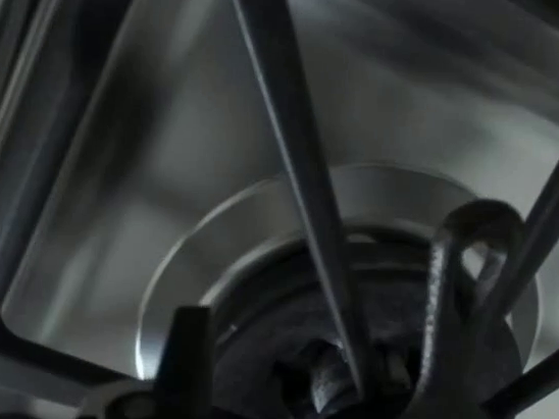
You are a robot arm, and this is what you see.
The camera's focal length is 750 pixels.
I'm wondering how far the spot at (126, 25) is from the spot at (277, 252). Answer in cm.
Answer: approx 10.8 cm
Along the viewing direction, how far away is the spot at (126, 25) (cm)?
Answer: Its depth is about 16.5 cm.
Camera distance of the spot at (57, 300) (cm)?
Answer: 25.4 cm.
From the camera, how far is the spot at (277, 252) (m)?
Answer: Maybe 0.253 m.
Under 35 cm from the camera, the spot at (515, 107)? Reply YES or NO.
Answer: YES
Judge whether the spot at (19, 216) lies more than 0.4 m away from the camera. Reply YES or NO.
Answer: NO
